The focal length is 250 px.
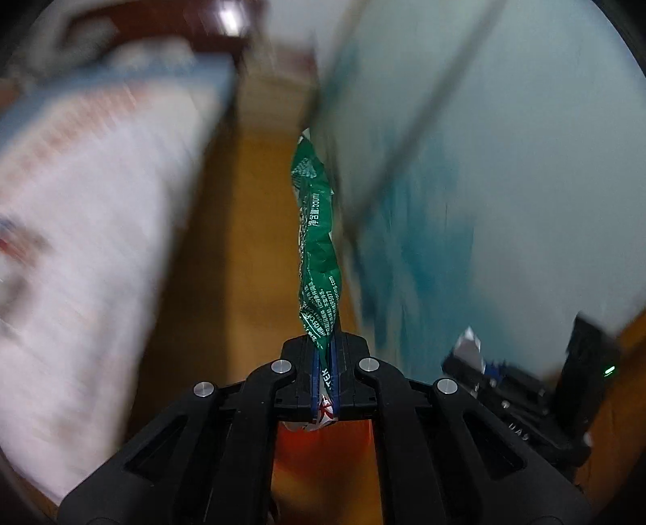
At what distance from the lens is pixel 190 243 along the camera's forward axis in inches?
33.72

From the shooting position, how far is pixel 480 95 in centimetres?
44.7

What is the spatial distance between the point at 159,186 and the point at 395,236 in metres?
0.69

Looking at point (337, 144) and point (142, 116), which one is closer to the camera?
point (142, 116)

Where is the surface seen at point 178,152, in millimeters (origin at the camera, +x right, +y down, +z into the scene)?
(-298, -222, 418)

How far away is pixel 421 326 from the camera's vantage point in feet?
2.13

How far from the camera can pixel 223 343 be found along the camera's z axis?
0.70 metres

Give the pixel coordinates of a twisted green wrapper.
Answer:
(317, 242)

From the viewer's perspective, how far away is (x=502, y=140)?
414mm

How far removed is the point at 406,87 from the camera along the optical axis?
2.377 ft

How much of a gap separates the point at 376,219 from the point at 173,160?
0.70m

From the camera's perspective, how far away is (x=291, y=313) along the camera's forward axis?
0.86 metres

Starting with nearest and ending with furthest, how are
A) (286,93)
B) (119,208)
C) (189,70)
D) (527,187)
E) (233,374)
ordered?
(119,208) < (527,187) < (233,374) < (189,70) < (286,93)

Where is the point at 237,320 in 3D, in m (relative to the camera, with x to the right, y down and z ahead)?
(-0.277, 0.202, 0.764)

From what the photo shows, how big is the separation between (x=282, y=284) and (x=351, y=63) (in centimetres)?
134.3

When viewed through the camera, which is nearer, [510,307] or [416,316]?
[510,307]

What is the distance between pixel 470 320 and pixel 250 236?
846 mm

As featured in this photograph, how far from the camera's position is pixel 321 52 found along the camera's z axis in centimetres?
138.9
